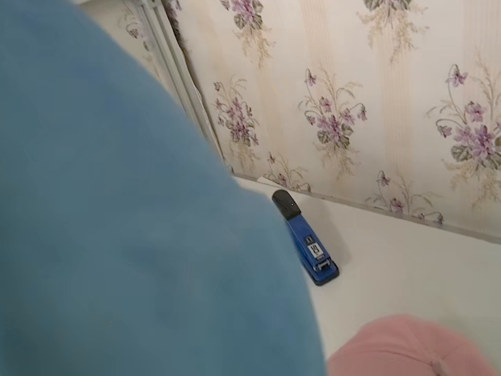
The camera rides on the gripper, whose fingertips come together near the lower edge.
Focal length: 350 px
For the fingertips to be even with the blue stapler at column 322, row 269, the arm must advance 30.2 cm.
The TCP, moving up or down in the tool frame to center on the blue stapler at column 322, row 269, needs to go 22.8 cm down.
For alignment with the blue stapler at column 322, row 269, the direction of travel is right.
